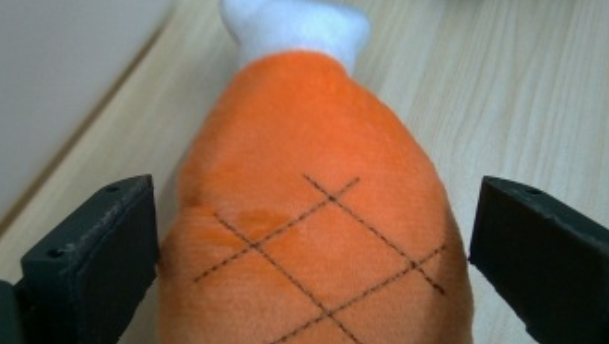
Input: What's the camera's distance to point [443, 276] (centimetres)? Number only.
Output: 9.1
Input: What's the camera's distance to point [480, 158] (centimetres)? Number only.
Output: 15.9
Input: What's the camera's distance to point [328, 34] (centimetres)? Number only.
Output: 12.2
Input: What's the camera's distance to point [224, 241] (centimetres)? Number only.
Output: 8.8
